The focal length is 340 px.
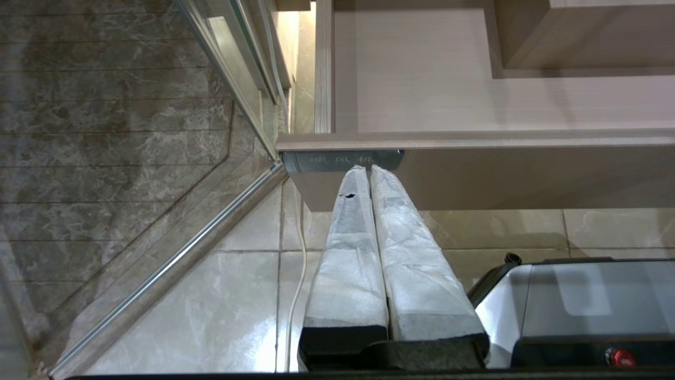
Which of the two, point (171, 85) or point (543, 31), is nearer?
point (543, 31)

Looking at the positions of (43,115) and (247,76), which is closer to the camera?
(247,76)

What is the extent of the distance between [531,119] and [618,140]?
0.224 m

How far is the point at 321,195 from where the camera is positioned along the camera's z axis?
339 millimetres

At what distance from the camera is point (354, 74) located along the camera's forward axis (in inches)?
19.27

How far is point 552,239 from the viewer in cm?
67.4

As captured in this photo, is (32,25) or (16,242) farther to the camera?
(32,25)

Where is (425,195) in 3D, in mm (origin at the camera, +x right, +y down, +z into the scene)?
(98, -3, 358)

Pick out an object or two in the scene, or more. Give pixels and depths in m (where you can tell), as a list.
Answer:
- metal rail (172, 261): 0.631 m
- thin white cable (303, 272)

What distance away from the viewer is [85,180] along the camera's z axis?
27.32 inches

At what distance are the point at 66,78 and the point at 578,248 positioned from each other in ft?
3.769

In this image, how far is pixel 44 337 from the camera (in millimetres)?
626

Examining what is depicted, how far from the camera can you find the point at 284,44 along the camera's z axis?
0.644 meters

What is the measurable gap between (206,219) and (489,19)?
0.592 metres

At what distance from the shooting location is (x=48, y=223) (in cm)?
67.5

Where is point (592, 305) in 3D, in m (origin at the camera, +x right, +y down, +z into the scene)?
(0.324, 0.132, 0.415)

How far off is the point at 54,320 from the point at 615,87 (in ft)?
3.303

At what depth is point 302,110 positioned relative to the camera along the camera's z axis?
0.764 m
